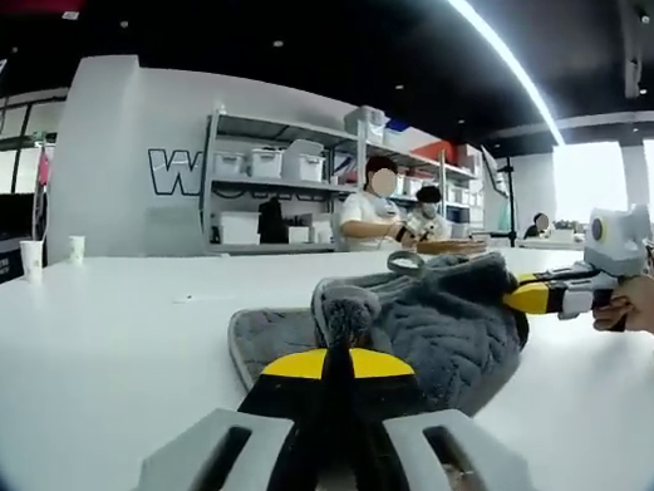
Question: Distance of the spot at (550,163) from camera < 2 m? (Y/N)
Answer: N

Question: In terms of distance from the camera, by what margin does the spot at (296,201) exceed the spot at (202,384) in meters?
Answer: Approximately 2.82 m

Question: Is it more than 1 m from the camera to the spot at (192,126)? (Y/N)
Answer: Y

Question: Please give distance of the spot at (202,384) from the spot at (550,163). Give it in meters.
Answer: Approximately 5.99 m

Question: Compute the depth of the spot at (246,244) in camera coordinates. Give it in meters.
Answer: Approximately 2.28 m

